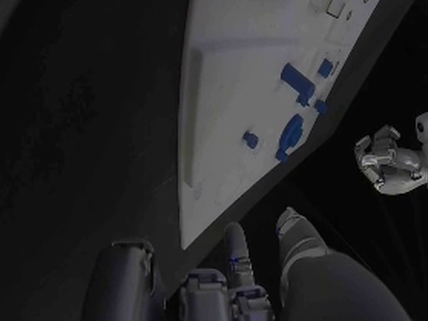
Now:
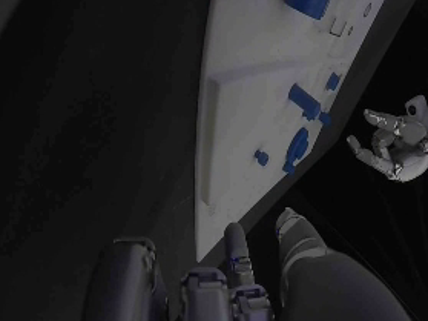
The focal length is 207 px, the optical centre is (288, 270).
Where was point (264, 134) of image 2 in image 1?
[254, 115]
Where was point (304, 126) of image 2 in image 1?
[298, 113]
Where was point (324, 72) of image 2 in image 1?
[320, 57]
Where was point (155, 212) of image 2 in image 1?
[135, 193]
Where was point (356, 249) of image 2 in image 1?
[350, 244]
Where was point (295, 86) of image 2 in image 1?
[288, 67]
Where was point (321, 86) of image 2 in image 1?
[317, 71]
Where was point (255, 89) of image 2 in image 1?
[244, 64]
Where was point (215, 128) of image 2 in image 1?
[198, 102]
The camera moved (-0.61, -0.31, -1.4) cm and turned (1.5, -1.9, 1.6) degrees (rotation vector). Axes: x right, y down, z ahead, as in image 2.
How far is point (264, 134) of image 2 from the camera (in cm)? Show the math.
Match in image 1: (254, 115)
Lens distortion: too large to triangulate
Estimated depth ≈ 21.8 cm
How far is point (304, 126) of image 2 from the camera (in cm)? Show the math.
Match in image 1: (298, 113)
Lens distortion: too large to triangulate
Estimated depth ≈ 34.4 cm
